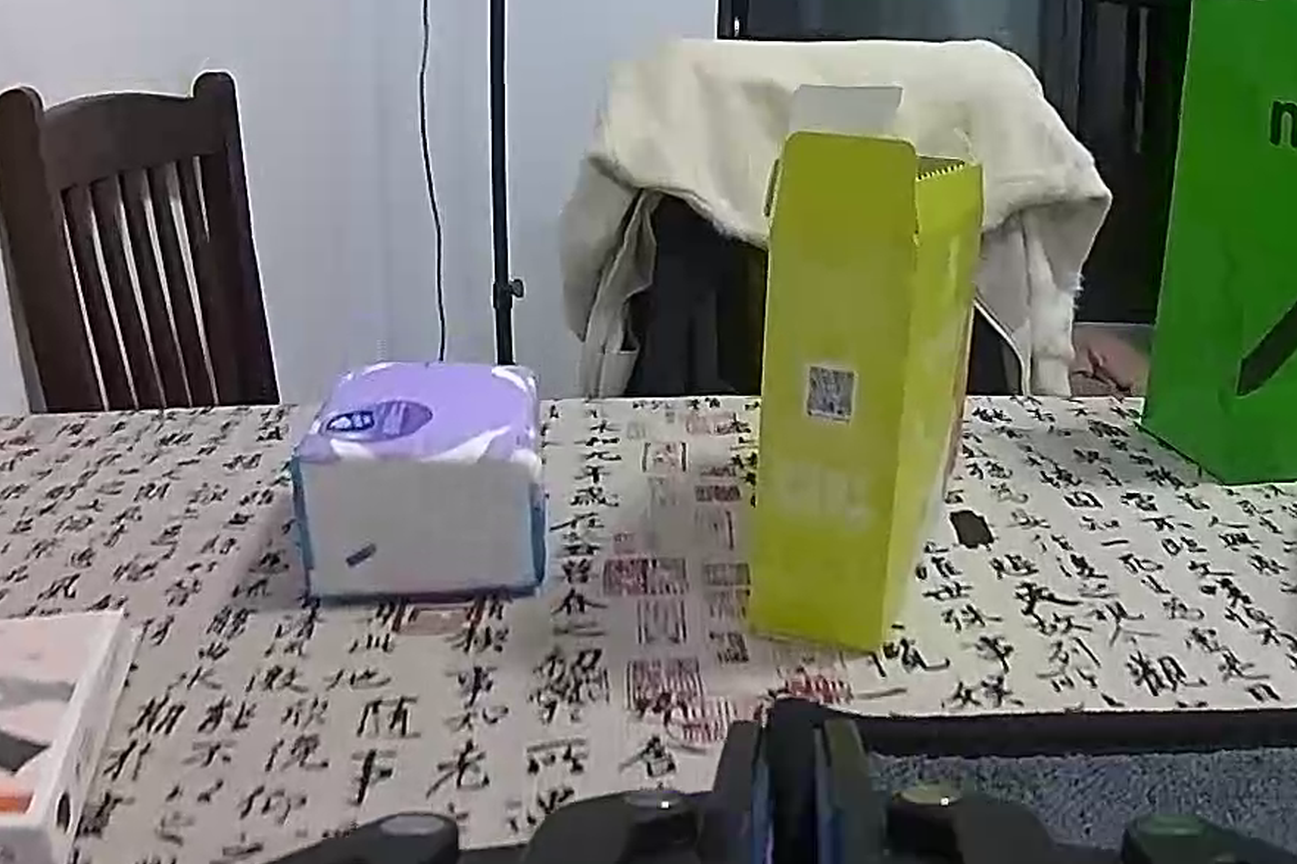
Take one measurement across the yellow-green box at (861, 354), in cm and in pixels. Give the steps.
Physical span ~ 18.2 cm
Edges: (831, 644), (884, 138)
Span in pixels = sqrt((884 - 831)**2 + (644 - 138)**2) = 509 px
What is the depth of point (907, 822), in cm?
9.6
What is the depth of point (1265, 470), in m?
0.58
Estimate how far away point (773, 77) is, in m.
1.32
